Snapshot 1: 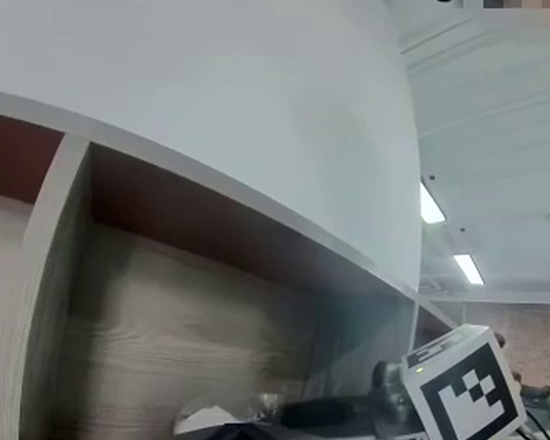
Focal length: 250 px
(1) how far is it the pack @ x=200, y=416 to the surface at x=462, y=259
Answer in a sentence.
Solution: The direct distance between the pack @ x=200, y=416 and the surface at x=462, y=259 works out to 352.0 cm.
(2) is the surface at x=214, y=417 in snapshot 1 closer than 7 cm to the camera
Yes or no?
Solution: No.
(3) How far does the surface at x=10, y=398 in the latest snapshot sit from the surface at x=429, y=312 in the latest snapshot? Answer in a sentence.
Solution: The surface at x=429, y=312 in the latest snapshot and the surface at x=10, y=398 in the latest snapshot are 37.9 cm apart.
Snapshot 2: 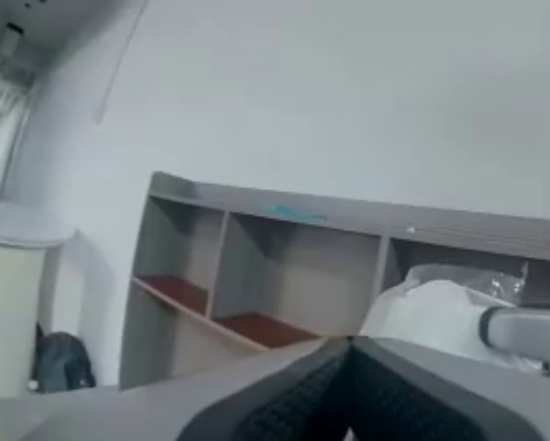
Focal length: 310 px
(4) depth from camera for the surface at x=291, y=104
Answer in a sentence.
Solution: The depth of the surface at x=291, y=104 is 71.9 cm.
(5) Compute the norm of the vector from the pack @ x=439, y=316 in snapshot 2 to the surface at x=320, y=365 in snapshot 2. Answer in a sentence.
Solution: The straight-line distance between the pack @ x=439, y=316 in snapshot 2 and the surface at x=320, y=365 in snapshot 2 is 10.5 cm.
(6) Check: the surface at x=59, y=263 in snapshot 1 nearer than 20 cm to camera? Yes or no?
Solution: Yes.
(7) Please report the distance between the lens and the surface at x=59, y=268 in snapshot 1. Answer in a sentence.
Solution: The surface at x=59, y=268 in snapshot 1 appears at a camera distance of 9.5 cm.
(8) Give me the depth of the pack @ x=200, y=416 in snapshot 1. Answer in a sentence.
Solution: Looking through the camera, the pack @ x=200, y=416 in snapshot 1 is about 15.5 cm away.
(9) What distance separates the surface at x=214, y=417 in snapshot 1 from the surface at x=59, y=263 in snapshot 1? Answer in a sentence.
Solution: From the surface at x=214, y=417 in snapshot 1 to the surface at x=59, y=263 in snapshot 1 it is 16.4 cm.
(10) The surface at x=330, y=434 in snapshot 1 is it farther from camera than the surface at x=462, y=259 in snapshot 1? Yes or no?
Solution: No.
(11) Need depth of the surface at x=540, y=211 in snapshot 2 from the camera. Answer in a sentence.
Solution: The distance from the camera to the surface at x=540, y=211 in snapshot 2 is 36.9 cm.
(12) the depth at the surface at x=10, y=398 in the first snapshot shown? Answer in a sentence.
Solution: Looking through the camera, the surface at x=10, y=398 in the first snapshot shown is about 4.4 cm away.
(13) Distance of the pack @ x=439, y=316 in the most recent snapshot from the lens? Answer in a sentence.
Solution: Seen from the camera, the pack @ x=439, y=316 in the most recent snapshot lies at a depth of 16.5 cm.
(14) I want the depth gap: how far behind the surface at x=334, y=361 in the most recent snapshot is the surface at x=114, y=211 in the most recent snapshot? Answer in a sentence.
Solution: Depth-wise, the surface at x=114, y=211 in the most recent snapshot exceeds the surface at x=334, y=361 in the most recent snapshot by 111.7 cm.
